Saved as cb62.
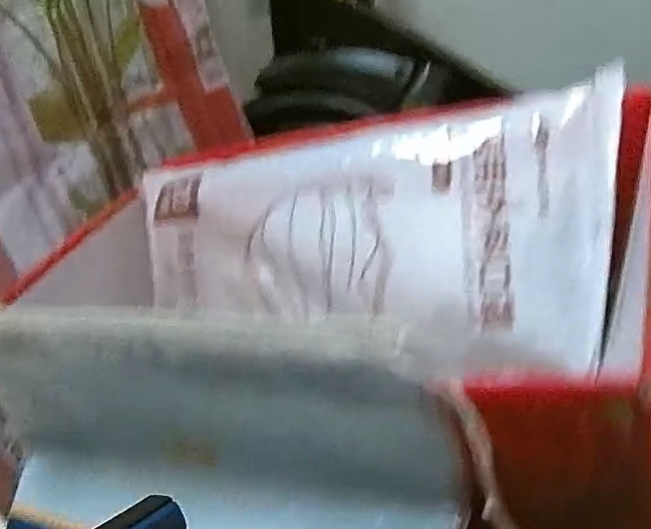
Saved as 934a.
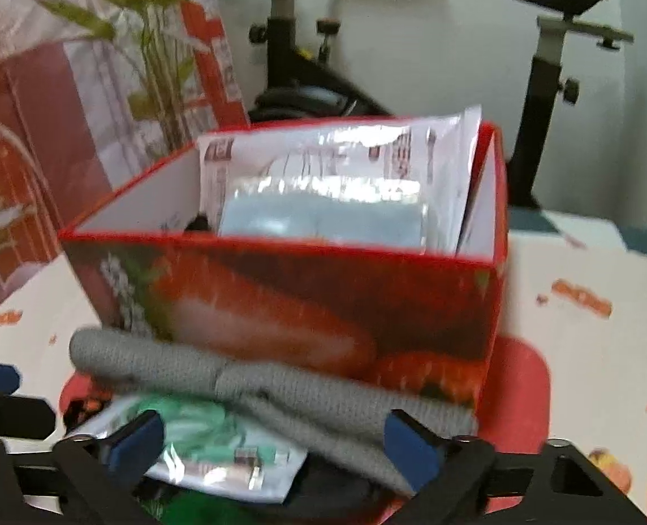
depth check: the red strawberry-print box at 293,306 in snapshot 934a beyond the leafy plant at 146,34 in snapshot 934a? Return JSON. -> {"value": false}
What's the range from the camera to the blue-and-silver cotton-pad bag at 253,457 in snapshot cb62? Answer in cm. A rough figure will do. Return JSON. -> {"value_cm": 20}
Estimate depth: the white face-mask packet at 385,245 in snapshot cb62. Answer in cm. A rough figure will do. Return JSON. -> {"value_cm": 37}
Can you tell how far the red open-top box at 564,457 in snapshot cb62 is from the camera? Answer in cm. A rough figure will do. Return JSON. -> {"value_cm": 17}
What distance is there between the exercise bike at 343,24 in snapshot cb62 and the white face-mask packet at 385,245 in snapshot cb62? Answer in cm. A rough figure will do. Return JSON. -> {"value_cm": 68}
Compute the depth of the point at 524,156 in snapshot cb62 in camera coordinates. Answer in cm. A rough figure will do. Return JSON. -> {"value_cm": 35}
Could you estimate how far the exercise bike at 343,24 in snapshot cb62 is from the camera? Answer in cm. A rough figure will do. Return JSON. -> {"value_cm": 97}
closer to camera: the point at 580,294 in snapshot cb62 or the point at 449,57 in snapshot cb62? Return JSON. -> {"value": "point at 580,294 in snapshot cb62"}
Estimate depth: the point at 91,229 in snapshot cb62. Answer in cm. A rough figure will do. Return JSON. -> {"value_cm": 42}
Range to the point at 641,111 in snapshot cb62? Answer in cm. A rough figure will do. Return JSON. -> {"value_cm": 33}
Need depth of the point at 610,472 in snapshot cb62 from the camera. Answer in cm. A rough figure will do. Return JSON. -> {"value_cm": 17}
